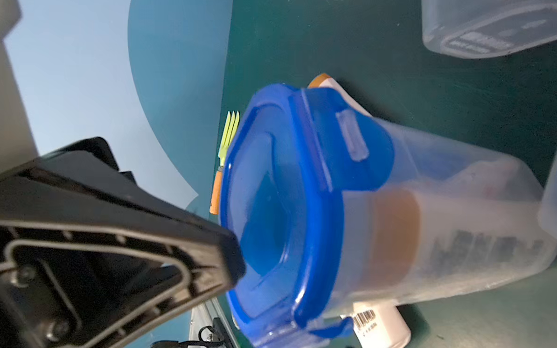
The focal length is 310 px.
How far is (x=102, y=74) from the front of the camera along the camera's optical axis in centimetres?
63.7

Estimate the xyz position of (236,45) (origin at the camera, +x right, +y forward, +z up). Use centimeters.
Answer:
(-8.5, 63.8, 23.6)

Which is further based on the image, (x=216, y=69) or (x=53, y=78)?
(x=216, y=69)

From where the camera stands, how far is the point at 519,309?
0.535 ft

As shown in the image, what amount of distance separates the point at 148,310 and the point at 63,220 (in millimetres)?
38

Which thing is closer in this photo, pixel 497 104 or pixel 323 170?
pixel 323 170

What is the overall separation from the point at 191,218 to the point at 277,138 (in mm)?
38

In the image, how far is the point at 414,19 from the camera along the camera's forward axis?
246 millimetres

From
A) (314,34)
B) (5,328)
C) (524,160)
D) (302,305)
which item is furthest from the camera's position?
(314,34)

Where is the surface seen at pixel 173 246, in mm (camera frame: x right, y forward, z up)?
(-32, 93, -20)

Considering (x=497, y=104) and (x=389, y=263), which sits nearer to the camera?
(x=389, y=263)

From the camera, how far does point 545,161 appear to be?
0.531 ft

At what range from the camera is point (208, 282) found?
96 mm

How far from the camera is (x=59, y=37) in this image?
1.966ft

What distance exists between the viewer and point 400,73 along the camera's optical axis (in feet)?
0.830

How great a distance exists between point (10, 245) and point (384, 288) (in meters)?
0.122

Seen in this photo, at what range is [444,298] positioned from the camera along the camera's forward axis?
0.200 metres

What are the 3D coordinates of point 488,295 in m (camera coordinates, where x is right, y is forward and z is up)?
(0.120, 0.177, -0.065)

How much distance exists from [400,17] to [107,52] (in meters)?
0.589

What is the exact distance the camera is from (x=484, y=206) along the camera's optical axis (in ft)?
0.413

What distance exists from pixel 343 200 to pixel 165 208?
0.056m

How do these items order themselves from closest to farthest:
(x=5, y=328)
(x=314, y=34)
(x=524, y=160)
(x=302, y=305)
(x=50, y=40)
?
(x=302, y=305)
(x=5, y=328)
(x=524, y=160)
(x=314, y=34)
(x=50, y=40)
